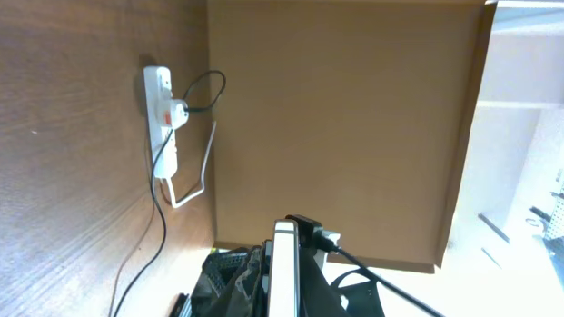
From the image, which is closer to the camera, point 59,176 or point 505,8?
point 59,176

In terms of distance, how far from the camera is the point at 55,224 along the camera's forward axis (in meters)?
0.331

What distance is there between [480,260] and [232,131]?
302.3cm

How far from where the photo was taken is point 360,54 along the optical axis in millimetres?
840

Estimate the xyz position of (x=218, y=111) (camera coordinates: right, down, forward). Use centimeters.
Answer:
(-19.9, -14.9, 93.0)

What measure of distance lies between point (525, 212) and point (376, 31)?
2384mm

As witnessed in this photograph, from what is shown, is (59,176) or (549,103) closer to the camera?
(59,176)

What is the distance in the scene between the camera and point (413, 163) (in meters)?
0.916

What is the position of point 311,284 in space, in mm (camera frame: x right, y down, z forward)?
(7, 29, 68)

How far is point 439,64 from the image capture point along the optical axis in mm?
829

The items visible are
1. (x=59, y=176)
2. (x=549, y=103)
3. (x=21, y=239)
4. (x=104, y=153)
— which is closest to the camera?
(x=21, y=239)

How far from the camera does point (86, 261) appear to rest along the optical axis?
383mm

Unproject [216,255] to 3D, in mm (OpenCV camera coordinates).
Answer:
(-67, 100, 304)

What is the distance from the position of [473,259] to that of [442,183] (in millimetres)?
2528

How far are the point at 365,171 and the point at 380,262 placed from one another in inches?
13.48

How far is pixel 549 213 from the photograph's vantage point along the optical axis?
6.664 feet

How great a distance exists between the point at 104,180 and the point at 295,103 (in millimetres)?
598

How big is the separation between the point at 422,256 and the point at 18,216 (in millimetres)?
1072

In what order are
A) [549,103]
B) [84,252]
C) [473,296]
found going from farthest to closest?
[473,296] → [549,103] → [84,252]

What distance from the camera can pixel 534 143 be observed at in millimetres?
2447

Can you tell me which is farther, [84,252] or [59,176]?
[84,252]

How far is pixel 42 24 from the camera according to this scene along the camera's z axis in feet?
0.992

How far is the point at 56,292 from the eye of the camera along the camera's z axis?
13.22 inches
